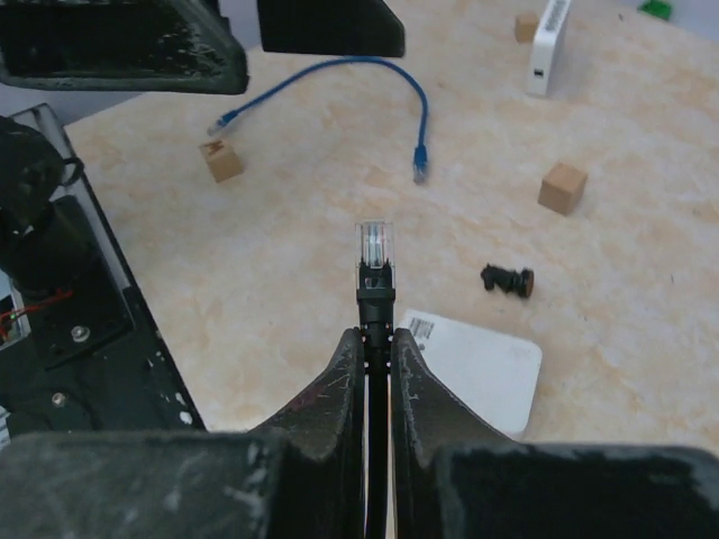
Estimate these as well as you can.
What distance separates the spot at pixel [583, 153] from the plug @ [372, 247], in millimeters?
410

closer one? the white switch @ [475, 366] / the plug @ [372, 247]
plug

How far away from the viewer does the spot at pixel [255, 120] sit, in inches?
22.5

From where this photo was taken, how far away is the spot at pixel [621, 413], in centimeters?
31.6

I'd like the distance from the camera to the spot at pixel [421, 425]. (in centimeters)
7.7

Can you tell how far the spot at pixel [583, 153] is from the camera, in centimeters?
47.2

